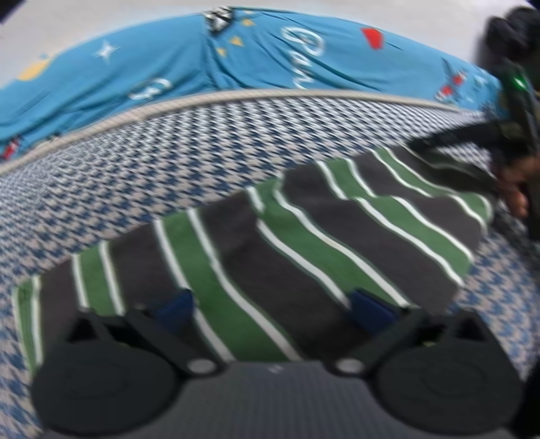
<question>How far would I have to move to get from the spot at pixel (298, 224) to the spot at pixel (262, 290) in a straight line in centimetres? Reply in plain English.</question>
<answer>Measured point to point, the spot at pixel (298, 224) and the spot at pixel (262, 290) are 6 cm apart.</answer>
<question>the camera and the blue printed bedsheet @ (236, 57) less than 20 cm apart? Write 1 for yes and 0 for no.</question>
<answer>0</answer>
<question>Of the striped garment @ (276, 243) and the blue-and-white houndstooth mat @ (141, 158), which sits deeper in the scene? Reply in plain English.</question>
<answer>Given the striped garment @ (276, 243) and the blue-and-white houndstooth mat @ (141, 158), the farther one from the lens is the blue-and-white houndstooth mat.</answer>
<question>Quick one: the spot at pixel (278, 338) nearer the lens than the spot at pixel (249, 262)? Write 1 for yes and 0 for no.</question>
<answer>1</answer>
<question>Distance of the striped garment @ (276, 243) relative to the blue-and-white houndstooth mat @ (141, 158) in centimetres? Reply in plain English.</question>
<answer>The blue-and-white houndstooth mat @ (141, 158) and the striped garment @ (276, 243) are 20 cm apart.</answer>
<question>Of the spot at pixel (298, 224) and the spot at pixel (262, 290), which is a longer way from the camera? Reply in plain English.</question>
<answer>Depth comparison of the spot at pixel (298, 224) and the spot at pixel (262, 290): the farther is the spot at pixel (298, 224).</answer>
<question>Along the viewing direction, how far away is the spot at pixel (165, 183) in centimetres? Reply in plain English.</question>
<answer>The spot at pixel (165, 183) has a depth from the camera of 23 cm.</answer>
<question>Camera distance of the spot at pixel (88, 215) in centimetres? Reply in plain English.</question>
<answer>From where the picture was taken, the spot at pixel (88, 215) is about 20 cm away.</answer>
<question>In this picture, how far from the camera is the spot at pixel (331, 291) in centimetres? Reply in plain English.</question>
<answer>The estimated depth of the spot at pixel (331, 291) from the camera is 15 cm.</answer>
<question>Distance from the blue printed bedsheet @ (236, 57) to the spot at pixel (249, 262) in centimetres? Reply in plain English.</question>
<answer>Straight-line distance, the spot at pixel (249, 262) to the blue printed bedsheet @ (236, 57): 38 cm.</answer>
